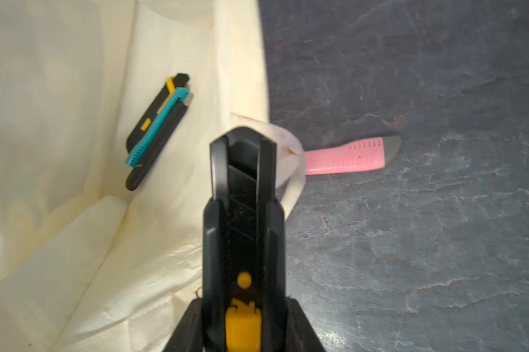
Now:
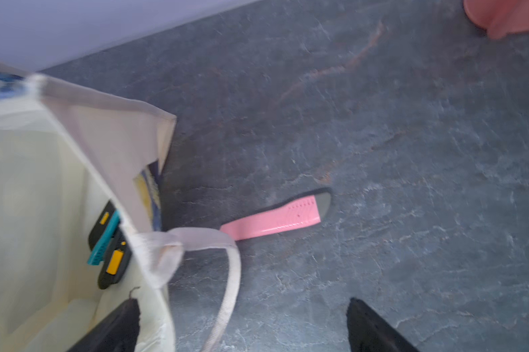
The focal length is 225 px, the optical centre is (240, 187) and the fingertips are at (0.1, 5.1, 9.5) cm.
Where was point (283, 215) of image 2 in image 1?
[341, 155]
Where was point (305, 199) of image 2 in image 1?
[370, 140]
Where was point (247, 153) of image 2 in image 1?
[306, 83]
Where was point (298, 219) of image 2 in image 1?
[359, 161]
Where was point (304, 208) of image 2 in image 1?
[368, 149]
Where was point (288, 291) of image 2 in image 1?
[332, 235]
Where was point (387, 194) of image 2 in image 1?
[469, 147]
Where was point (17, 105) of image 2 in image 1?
out of view
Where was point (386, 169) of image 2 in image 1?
[475, 119]
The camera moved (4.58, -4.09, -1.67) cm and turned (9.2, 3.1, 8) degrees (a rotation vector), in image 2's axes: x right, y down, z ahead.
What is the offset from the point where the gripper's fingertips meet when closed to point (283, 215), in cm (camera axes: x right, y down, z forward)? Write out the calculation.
Same point in image 1: (341, 155)
Lens distortion: small
With the camera's turn undone = (341, 155) rotated by (-9.2, -3.1, -8) degrees = (323, 179)
Parallax in x = 323 − 283 = 40 px
Pixels from centre = 323 − 240 = 83 px
Depth = (focal length × move right − pixels from centre × move ahead) / parallax = (225 × 4.58 − 83 × (-1.67)) / 40 = (1030.5 − (-138.61)) / 40 = 1169.11 / 40 = 29.2 cm
Right of the camera ≈ 5.6 cm
Down from the camera ≈ 3.4 cm
Offset = (right, down, depth) − fingertips = (5.6, 3.4, 29.2) − (0.1, 5.1, 9.5) = (5.5, -1.7, 19.7) cm
If I closed now, would that point be between the fingertips? no
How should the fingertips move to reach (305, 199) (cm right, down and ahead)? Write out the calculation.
Same point in image 1: (370, 140)
Lens distortion: small
With the camera's turn undone = (370, 140) rotated by (-9.2, -3.1, -8) degrees = (346, 162)
Parallax in x = 346 − 305 = 41 px
Pixels from centre = 346 − 240 = 106 px
Depth = (focal length × move right − pixels from centre × move ahead) / parallax = (225 × 4.58 − 106 × (-1.67)) / 41 = (1030.5 − (-177.02)) / 41 = 1207.52 / 41 = 29.5 cm
Right of the camera = (x − centre x) × depth / focal length = (305 − 240) × 29.5 / 225 = 8.5 cm
Down from the camera = (y − centre y) × depth / focal length = (199 − 187) × 29.5 / 225 = 1.6 cm
Offset = (right, down, depth) − fingertips = (8.5, 1.6, 29.5) − (0.1, 5.1, 9.5) = (8.4, -3.5, 20.0) cm
If I closed now, would that point be between the fingertips? no
